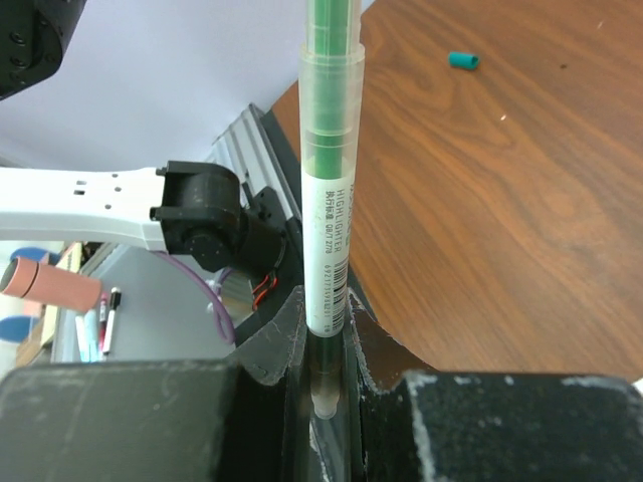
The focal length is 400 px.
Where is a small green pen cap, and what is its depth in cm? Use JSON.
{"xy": [458, 59], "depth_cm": 39.6}
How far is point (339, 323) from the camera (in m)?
0.102
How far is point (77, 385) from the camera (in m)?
0.033
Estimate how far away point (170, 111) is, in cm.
59.7
